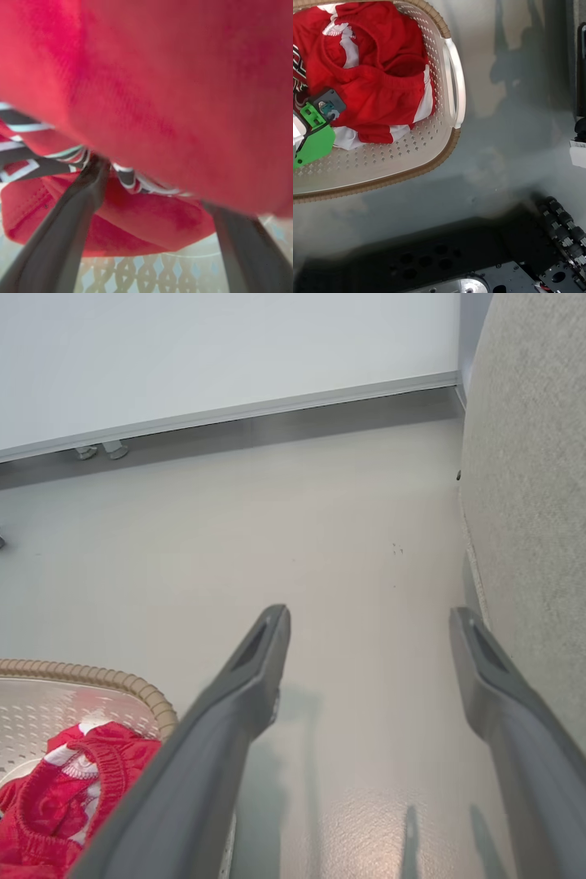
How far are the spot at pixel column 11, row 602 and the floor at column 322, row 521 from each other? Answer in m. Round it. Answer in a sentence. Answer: That's roughly 0.42 m.
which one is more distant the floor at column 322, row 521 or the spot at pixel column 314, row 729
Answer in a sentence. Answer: The more distant is the floor at column 322, row 521.
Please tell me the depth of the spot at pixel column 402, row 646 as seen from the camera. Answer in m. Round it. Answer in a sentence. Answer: The camera is 0.38 m from the spot at pixel column 402, row 646.
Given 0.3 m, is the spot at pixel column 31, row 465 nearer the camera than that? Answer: No
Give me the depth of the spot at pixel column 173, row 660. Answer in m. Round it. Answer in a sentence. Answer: I'd estimate 0.45 m.
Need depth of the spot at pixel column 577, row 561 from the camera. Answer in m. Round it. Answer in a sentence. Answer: The spot at pixel column 577, row 561 sits about 0.12 m away.
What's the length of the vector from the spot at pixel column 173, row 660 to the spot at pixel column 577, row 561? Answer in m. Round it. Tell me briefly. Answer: Roughly 0.40 m.
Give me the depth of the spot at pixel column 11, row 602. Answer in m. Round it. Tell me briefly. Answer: 0.58 m from the camera.
